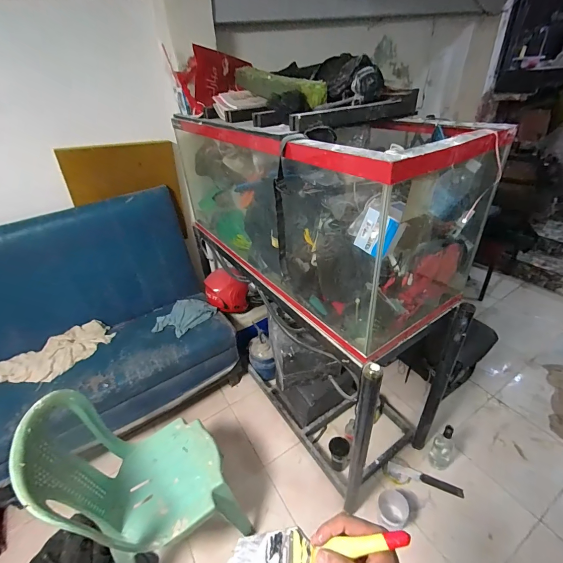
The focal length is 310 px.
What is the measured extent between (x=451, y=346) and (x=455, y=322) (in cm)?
10.0

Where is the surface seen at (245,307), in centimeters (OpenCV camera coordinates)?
(-21.9, 15.3, 184.4)

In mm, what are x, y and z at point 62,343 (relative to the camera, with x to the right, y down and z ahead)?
(-1102, 311, 1548)

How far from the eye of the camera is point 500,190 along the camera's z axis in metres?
2.277

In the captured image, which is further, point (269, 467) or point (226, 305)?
point (226, 305)

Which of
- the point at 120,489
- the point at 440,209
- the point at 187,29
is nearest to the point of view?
the point at 440,209

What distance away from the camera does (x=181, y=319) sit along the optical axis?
1672mm

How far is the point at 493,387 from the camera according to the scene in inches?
65.87

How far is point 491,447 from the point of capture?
4.755 ft

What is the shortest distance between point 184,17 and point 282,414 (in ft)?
6.170

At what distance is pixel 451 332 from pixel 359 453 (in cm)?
51.9

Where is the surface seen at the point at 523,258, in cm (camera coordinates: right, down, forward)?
(184.3, -17.2, 234.1)

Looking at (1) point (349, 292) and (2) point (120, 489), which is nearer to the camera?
(1) point (349, 292)

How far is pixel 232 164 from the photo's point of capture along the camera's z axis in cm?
110.4

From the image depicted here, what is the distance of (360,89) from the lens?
2.823 feet

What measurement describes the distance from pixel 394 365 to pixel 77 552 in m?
1.650

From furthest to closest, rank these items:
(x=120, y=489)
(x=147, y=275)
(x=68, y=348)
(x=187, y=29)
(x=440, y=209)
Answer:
1. (x=147, y=275)
2. (x=68, y=348)
3. (x=187, y=29)
4. (x=120, y=489)
5. (x=440, y=209)

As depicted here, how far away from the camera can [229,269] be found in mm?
1545

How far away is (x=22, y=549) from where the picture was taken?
1317mm

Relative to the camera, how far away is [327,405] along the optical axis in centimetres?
153.2

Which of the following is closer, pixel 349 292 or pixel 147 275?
pixel 349 292

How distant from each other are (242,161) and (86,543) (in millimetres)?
1657

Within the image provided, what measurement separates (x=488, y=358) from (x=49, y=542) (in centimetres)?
240.3
